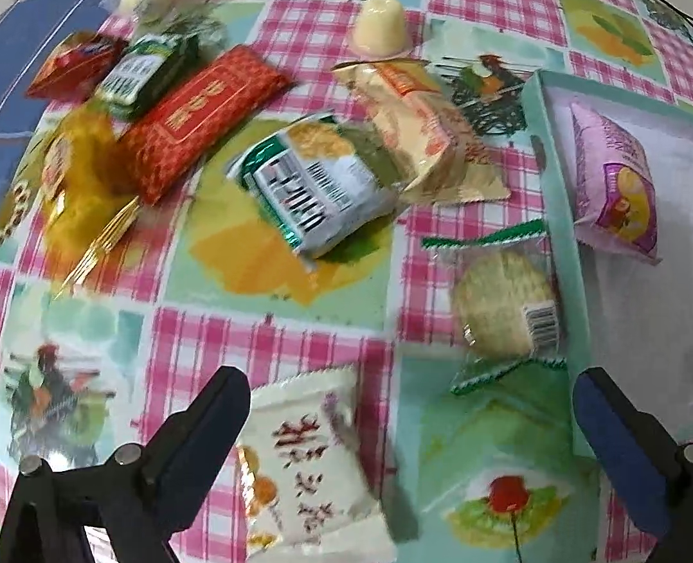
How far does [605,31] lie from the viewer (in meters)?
0.26

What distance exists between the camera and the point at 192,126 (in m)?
0.21

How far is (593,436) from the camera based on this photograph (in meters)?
0.08

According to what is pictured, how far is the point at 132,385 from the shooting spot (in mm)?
177

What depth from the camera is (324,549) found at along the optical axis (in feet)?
0.46

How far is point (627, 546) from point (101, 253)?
0.32 metres

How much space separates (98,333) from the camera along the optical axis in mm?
183

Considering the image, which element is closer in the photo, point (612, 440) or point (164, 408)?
point (612, 440)

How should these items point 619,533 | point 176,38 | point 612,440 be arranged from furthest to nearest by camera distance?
point 176,38 → point 619,533 → point 612,440

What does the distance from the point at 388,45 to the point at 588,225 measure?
172 millimetres

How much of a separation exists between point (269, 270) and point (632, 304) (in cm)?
20.5

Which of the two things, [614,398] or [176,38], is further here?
[176,38]

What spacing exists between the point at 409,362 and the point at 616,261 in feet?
0.46

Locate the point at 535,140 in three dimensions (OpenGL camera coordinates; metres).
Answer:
(0.112, 0.085, -0.208)

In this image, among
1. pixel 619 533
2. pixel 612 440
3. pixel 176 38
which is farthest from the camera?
pixel 176 38

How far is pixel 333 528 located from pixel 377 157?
18.8 cm

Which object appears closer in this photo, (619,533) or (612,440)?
(612,440)

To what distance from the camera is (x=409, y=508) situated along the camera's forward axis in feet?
0.52

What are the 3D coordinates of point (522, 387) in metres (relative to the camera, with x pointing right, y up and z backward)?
(0.086, -0.054, -0.178)

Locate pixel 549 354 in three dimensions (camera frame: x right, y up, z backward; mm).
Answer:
(97, -37, -171)

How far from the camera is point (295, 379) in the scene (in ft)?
0.56

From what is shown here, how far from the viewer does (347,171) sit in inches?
7.17

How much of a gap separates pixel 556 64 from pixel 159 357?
336 millimetres
